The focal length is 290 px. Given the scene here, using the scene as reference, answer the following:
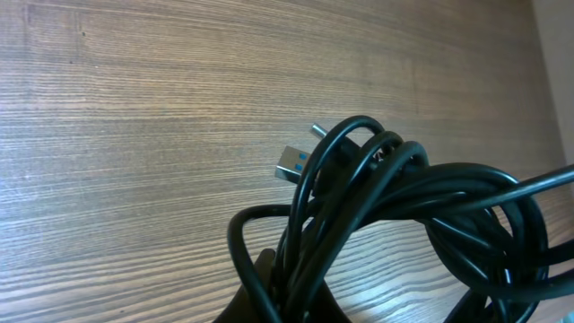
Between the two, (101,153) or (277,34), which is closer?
(101,153)

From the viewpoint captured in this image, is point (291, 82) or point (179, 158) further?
point (291, 82)

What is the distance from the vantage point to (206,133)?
0.30 meters

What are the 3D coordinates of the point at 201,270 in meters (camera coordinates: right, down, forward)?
(-0.084, 0.105, 0.281)

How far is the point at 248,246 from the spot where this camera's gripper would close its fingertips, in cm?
22.1

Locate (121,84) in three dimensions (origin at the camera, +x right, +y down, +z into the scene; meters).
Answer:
(-0.156, -0.073, 0.272)

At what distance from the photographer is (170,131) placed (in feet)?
0.94

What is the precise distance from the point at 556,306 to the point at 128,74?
80.9 centimetres

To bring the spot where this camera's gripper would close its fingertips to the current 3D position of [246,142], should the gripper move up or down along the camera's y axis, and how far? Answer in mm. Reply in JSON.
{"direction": "up", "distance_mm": 56}

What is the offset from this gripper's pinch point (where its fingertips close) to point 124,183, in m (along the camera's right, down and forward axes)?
(-0.147, -0.015, 0.167)

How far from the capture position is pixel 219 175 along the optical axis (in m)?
0.30

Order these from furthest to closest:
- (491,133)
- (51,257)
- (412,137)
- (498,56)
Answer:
1. (498,56)
2. (491,133)
3. (412,137)
4. (51,257)

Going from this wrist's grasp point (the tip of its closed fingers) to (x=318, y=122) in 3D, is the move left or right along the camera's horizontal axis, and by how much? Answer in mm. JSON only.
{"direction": "right", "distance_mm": 40}

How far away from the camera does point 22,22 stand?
24.5 centimetres

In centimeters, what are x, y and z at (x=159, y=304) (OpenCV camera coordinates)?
(-11.6, 12.9, 26.2)

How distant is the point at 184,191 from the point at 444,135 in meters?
0.41

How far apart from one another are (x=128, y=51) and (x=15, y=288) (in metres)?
0.22

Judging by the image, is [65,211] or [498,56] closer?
[65,211]

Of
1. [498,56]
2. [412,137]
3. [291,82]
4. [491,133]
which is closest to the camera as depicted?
[291,82]

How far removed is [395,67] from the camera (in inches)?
17.48

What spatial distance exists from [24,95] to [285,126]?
0.790 feet

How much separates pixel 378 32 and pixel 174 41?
29.8 cm

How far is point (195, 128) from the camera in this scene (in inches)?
11.71

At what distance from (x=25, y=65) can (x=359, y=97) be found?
357 mm

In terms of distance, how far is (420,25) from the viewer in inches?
19.16

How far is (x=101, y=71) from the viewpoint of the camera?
0.27 m

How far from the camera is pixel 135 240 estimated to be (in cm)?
26.0
